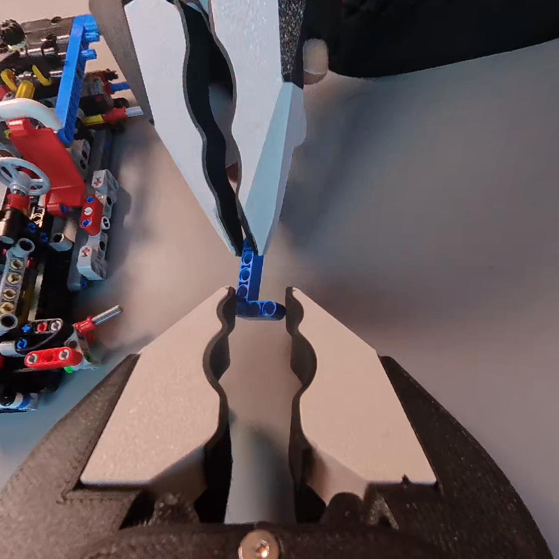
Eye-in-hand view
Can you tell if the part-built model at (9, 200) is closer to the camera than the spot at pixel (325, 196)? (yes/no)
Yes

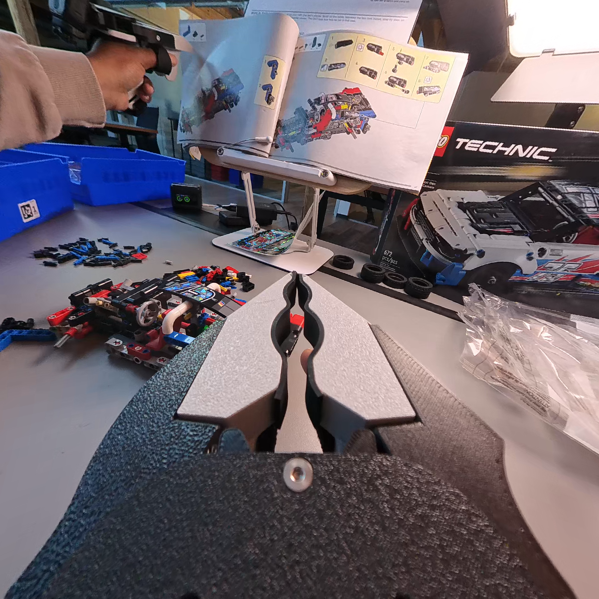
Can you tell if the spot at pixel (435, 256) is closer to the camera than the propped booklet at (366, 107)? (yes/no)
No

